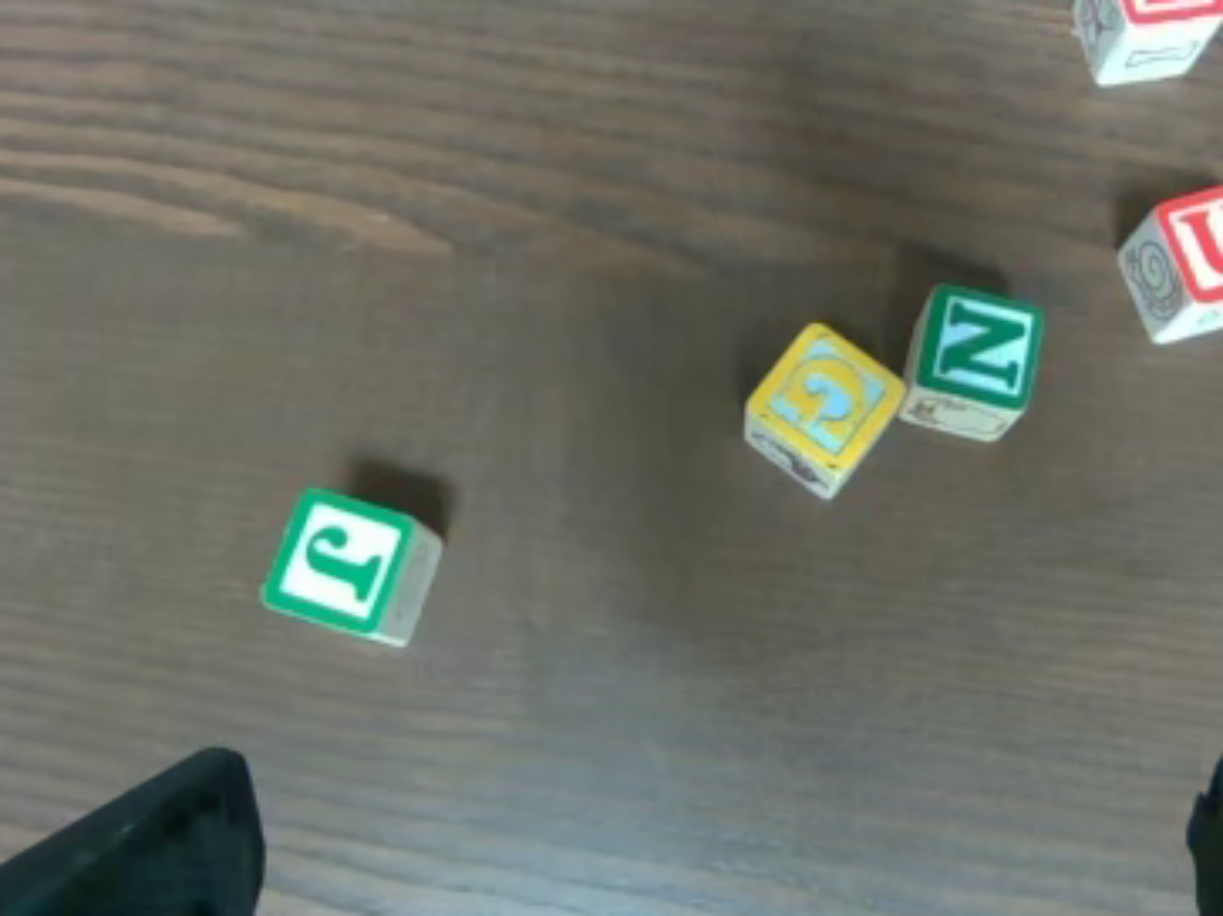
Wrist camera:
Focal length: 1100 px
> Could you tell me the width of the cube near x=975, y=338?
3.1 cm.
> Quick one: depth of the yellow block near x=827, y=399?
27.3 cm.
